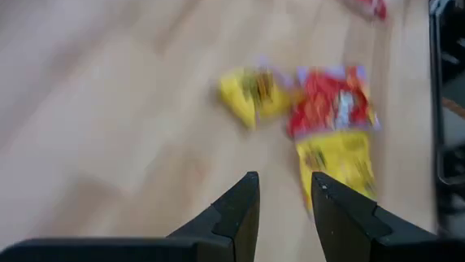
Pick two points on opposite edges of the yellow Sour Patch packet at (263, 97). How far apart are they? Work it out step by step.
Real span ≈ 4.9 cm
Edge pixels: (248, 69), (273, 116)
Apparent span = √((273 − 248)² + (116 − 69)²) = 53 px
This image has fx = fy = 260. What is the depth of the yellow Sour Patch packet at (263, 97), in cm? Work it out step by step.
Distance = focal length × real span ÷ apparent span = 260 × 4.9 ÷ 53 = 24.0 cm
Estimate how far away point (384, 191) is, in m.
0.26
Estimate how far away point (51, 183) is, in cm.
17.9
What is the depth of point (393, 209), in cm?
25.9
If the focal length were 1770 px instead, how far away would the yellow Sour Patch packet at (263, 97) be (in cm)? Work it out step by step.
Distance = focal length × real span ÷ apparent span = 1770 × 4.9 ÷ 53 = 163.6 cm
